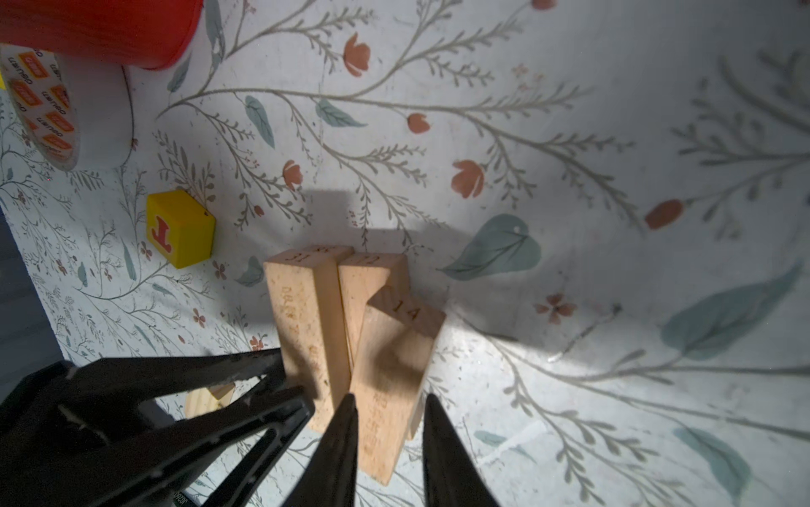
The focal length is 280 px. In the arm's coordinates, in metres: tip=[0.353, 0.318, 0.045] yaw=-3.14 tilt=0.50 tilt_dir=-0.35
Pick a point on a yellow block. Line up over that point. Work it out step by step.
Yellow block: at (181, 224)
Going straight down, the gripper lands at: (393, 398)
Gap right in the picture: about -0.126 m
Gap up in the picture: about 0.042 m
Picture right, in the arm's axes = (cos(yaw), sin(yaw)) = (cos(-3.14), sin(-3.14)) = (-1.000, -0.002)
Picture up, in the arm's axes = (-sin(yaw), cos(yaw)) = (0.002, -1.000)
Move = gap right * picture right + gap up * picture up = -0.126 * (-1.000, -0.002) + 0.042 * (0.002, -1.000) = (0.126, -0.042) m
New position = tip + move = (0.353, 0.318) + (0.126, -0.042) = (0.479, 0.276) m
Distance to move = sqrt(0.126^2 + (-0.042)^2) = 0.133 m
Already lined up (within 0.02 m)? 0.133 >= 0.02, so no
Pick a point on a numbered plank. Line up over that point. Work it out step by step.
Numbered plank: at (302, 273)
Going straight down, the gripper lands at: (393, 398)
Gap right in the picture: about -0.036 m
Gap up in the picture: about 0.038 m
Picture right, in the arm's axes = (cos(yaw), sin(yaw)) = (cos(-3.14), sin(-3.14)) = (-1.000, -0.002)
Picture up, in the arm's axes = (-sin(yaw), cos(yaw)) = (0.002, -1.000)
Move = gap right * picture right + gap up * picture up = -0.036 * (-1.000, -0.002) + 0.038 * (0.002, -1.000) = (0.036, -0.038) m
New position = tip + move = (0.353, 0.318) + (0.036, -0.038) = (0.389, 0.280) m
Distance to move = sqrt(0.036^2 + (-0.038)^2) = 0.052 m
Already lined up (within 0.02 m)? 0.052 >= 0.02, so no
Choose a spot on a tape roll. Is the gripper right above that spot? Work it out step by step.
Tape roll: at (68, 94)
Going straight down, the gripper lands at: (393, 398)
Gap right in the picture: about -0.182 m
Gap up in the picture: about 0.102 m
Picture right, in the arm's axes = (cos(yaw), sin(yaw)) = (cos(-3.14), sin(-3.14)) = (-1.000, -0.002)
Picture up, in the arm's axes = (-sin(yaw), cos(yaw)) = (0.002, -1.000)
Move = gap right * picture right + gap up * picture up = -0.182 * (-1.000, -0.002) + 0.102 * (0.002, -1.000) = (0.182, -0.102) m
New position = tip + move = (0.353, 0.318) + (0.182, -0.102) = (0.535, 0.216) m
Distance to move = sqrt(0.182^2 + (-0.102)^2) = 0.209 m
Lined up (within 0.02 m)? 0.209 >= 0.02, so no
